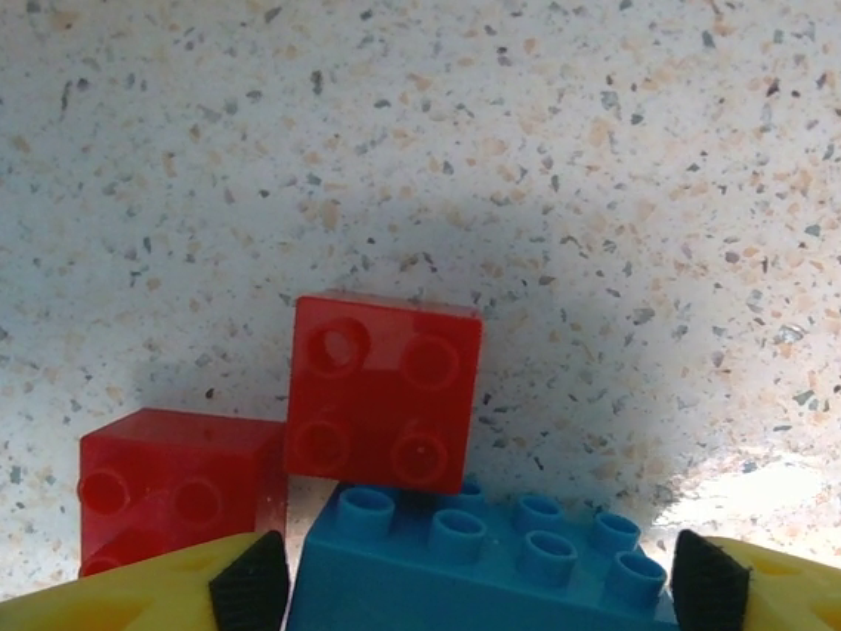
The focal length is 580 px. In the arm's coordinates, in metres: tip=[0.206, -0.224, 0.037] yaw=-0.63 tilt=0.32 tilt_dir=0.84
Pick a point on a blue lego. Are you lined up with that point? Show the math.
Blue lego: at (488, 584)
Where the gripper would land: (480, 565)
Gap right in the image ~ 0.001 m
Gap up in the image ~ -0.002 m
Image right, in the arm's axes = (cos(yaw), sin(yaw)) = (cos(-0.63), sin(-0.63)) = (0.808, -0.589)
Image up, in the arm's axes = (-sin(yaw), cos(yaw)) = (0.589, 0.808)
Move = gap right * image right + gap up * image up = 0.001 * (0.808, -0.589) + (-0.002) * (0.589, 0.808) = (0.000, -0.002) m
Goal = tip + move = (0.206, -0.224) + (0.000, -0.002) = (0.206, -0.226) m
Distance to move = sqrt(0.000**2 + (-0.002)**2) = 0.002 m
Lined up (within 0.02 m)? 0.002 < 0.02, so yes
